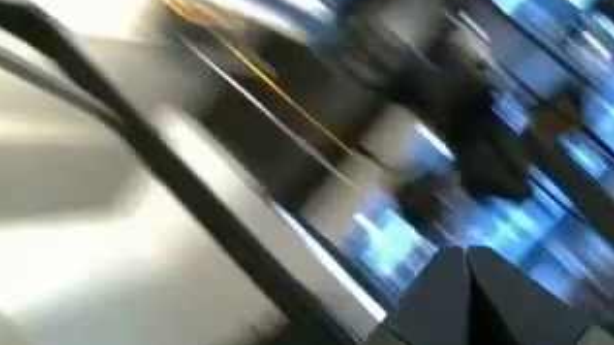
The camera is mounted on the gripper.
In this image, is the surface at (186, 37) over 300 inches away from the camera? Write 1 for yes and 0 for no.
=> 0
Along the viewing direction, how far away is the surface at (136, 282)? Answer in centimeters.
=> 351.5 centimeters
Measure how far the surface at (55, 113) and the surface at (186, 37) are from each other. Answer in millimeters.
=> 863 millimeters
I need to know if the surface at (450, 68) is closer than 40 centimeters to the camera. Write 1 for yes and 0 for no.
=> 0
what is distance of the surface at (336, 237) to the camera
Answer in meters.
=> 3.844 meters
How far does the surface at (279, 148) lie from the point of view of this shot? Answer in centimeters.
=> 391.9 centimeters
